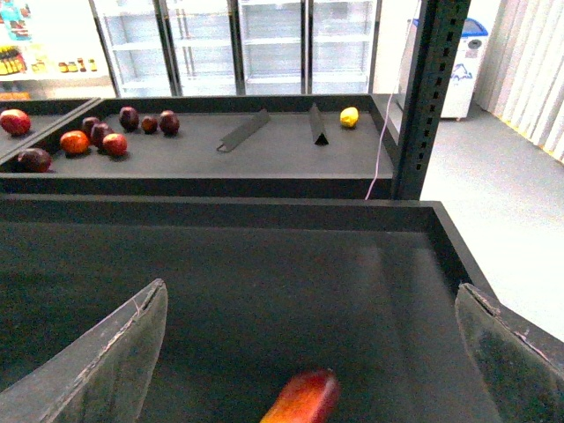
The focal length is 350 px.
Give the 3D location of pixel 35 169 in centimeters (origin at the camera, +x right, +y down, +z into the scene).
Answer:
(-73.9, -13.8, 104.1)

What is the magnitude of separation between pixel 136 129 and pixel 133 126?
0.053 ft

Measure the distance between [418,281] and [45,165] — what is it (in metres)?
1.084

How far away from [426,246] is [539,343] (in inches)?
28.71

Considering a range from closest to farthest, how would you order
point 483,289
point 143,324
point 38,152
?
point 143,324 → point 483,289 → point 38,152

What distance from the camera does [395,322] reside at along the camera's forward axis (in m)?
0.590

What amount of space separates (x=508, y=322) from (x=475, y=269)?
590 mm

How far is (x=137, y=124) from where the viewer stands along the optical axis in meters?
1.374

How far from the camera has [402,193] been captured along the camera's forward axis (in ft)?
2.651

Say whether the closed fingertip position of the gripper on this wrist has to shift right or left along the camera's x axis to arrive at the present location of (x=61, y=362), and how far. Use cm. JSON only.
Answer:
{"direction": "left", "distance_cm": 5.1}

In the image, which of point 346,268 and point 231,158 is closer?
point 346,268

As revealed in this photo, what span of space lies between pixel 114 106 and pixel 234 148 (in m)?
0.703

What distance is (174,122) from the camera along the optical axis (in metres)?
1.306

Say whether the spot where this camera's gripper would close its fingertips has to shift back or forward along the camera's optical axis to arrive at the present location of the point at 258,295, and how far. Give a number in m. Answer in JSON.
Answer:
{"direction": "forward", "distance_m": 0.544}

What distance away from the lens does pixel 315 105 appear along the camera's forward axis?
149.9cm

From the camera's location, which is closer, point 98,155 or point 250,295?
point 250,295

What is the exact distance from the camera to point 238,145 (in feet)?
3.968

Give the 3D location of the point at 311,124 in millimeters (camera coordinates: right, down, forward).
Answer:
(114, -354, 1367)

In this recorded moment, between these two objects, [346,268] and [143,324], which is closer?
[143,324]

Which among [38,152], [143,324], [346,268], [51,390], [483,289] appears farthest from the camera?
[38,152]

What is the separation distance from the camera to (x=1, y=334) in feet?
1.900

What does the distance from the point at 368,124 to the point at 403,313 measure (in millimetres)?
932

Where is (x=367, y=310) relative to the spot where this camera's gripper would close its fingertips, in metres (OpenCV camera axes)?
(0.140, 0.144, 0.513)

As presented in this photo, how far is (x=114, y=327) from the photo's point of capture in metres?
0.077

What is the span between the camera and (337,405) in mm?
463

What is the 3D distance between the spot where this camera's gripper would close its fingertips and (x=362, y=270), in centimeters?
62.4

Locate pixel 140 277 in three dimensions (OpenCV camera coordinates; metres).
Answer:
(-0.280, 0.121, 0.691)
